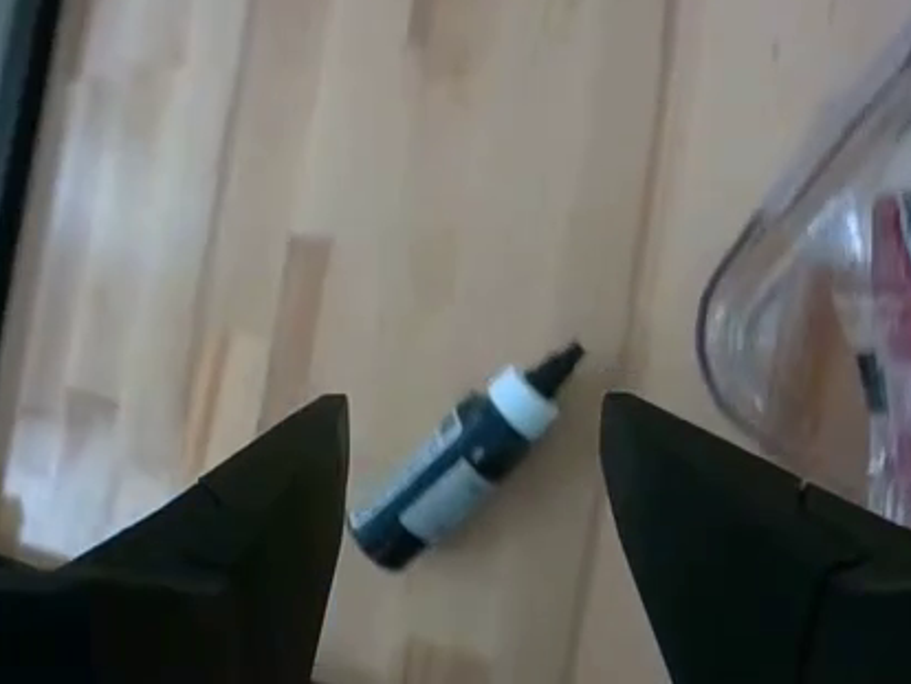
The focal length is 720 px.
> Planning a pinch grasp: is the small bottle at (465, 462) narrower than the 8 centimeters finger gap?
Yep
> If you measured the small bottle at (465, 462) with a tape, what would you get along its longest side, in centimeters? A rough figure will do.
12 centimeters, roughly.
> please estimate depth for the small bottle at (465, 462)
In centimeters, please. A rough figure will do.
Looks like 27 centimeters.
